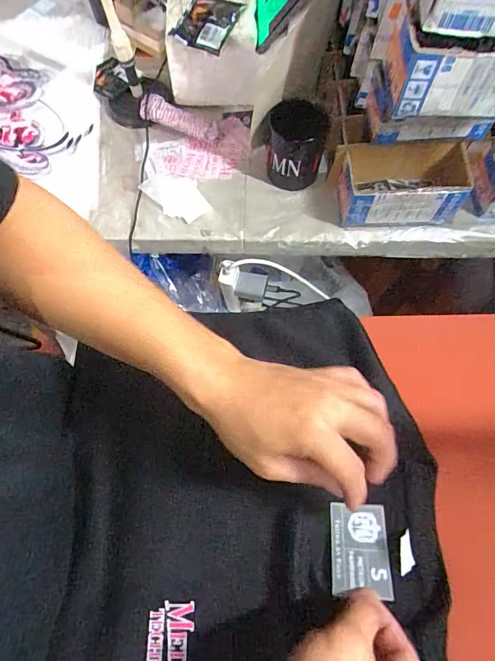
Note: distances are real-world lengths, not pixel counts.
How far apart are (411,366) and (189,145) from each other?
508 millimetres

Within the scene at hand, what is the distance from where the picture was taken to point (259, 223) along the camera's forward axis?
0.606 m

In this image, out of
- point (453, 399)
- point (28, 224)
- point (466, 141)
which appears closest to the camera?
point (28, 224)

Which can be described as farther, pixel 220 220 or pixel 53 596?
pixel 220 220

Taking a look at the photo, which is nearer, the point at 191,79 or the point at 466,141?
the point at 466,141

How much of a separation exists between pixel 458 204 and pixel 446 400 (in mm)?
300

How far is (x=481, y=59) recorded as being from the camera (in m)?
0.390

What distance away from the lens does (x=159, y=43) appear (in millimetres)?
708

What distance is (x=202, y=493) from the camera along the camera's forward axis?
347mm

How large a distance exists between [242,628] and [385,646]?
10.7 cm

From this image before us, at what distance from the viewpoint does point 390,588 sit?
293mm

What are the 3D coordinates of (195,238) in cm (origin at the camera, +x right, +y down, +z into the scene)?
(-7.7, -13.7, 60.5)

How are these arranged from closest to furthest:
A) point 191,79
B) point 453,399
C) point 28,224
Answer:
point 28,224 → point 453,399 → point 191,79

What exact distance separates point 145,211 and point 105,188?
9.0 cm

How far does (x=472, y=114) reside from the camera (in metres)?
0.443

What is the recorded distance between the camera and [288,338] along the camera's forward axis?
1.341 feet

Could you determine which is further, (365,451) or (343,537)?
(343,537)

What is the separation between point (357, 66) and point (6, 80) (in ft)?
2.078

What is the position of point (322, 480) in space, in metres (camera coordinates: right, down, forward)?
(0.052, 0.105, 0.288)

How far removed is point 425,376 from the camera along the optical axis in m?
0.397

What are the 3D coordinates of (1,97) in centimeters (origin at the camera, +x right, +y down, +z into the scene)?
(-44.5, -42.1, 72.8)

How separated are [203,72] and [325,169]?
23.9 cm

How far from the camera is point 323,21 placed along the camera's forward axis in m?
0.539
